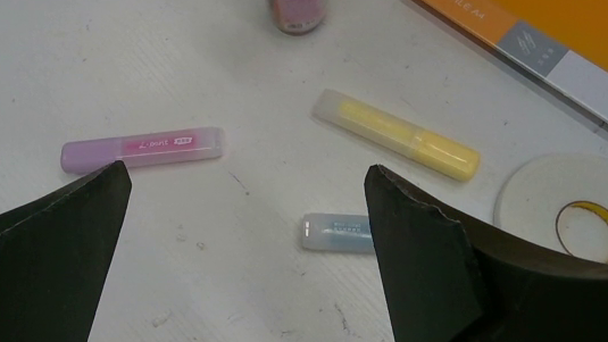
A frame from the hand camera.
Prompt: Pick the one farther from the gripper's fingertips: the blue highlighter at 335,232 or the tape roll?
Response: The tape roll

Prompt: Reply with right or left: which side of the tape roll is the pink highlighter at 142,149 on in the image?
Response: Left

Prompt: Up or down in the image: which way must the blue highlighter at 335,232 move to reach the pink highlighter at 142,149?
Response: Up

